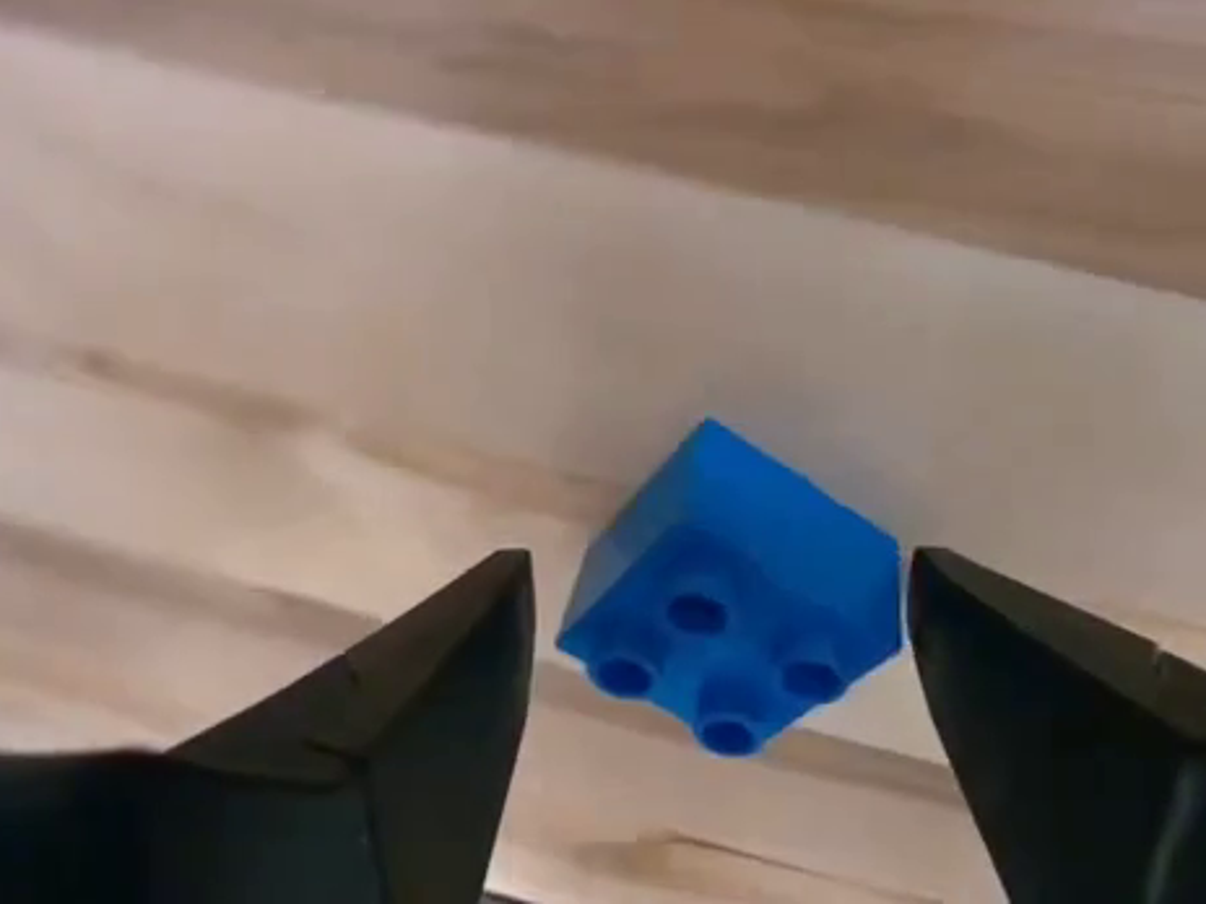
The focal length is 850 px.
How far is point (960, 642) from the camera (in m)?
0.09
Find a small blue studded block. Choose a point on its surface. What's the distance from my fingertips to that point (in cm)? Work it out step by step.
Where the fingertips would meet: at (734, 583), depth ≈ 10.9 cm
Small blue studded block: at (734, 593), depth ≈ 9.8 cm
Forward = object depth - fingertip depth = 9.8 - 10.9 = -1.1 cm
Right of the fingertips ≈ -0.1 cm
Down from the fingertips ≈ -0.1 cm
Distance = √(forward² + right² + down²) = √((-1.1)² + (-0.1)² + (-0.1)²) = 1.1 cm
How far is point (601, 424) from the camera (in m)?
0.11
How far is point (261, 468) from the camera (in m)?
0.13
